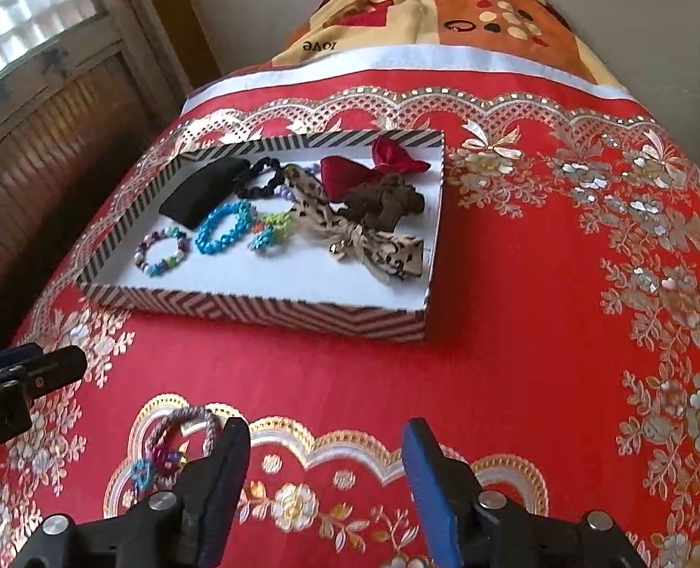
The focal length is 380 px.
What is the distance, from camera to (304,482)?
0.626ft

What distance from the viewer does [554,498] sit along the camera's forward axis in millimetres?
159

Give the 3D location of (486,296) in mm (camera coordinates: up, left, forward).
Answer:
(-7, -96, 254)

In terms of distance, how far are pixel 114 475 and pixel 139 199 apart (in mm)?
305

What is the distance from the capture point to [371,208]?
30.0 cm

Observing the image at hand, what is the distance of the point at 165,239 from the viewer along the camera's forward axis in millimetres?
368

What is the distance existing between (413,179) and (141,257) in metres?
0.284

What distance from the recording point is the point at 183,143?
514mm

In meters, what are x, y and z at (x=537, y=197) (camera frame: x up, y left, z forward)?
(0.085, -0.175, 0.317)

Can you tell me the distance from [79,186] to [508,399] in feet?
2.380

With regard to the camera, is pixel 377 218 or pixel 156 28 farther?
pixel 156 28

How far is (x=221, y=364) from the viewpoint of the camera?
0.253 metres

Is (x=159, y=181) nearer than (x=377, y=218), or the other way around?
(x=377, y=218)

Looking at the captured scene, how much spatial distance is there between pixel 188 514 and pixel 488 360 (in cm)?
19.9

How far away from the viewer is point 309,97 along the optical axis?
0.470m

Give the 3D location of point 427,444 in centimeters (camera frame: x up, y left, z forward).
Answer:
(-4.5, -2.3, 10.0)

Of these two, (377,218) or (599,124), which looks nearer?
(377,218)

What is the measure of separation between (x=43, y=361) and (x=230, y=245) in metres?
0.218

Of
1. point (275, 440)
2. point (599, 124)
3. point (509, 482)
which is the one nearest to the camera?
point (509, 482)

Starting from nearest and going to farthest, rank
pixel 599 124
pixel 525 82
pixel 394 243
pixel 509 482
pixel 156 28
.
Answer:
pixel 509 482 → pixel 394 243 → pixel 599 124 → pixel 525 82 → pixel 156 28

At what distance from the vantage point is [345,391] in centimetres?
22.5

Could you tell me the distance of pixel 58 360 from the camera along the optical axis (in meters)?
0.141

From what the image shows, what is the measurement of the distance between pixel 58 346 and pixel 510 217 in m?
0.455
